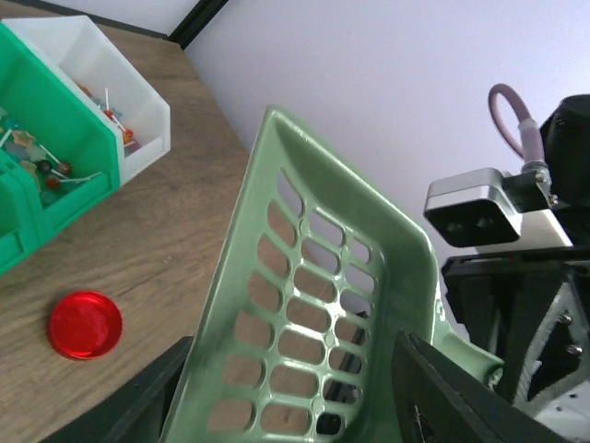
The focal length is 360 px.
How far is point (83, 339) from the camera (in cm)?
33.6
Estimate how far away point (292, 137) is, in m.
0.101
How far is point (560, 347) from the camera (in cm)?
19.9
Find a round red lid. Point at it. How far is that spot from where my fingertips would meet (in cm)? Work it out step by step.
Where the fingertips would meet: at (301, 356), depth ~ 9.5 cm
Round red lid: at (87, 320), depth ~ 34.6 cm
Ahead = object depth - fingertip depth = 34.6 - 9.5 = 25.1 cm
Right of the fingertips ~ -20.5 cm
Down from the fingertips ~ 5.8 cm
Straight-line distance = sqrt(ahead**2 + right**2 + down**2) = sqrt(25.1**2 + (-20.5)**2 + 5.8**2) = 32.9 cm
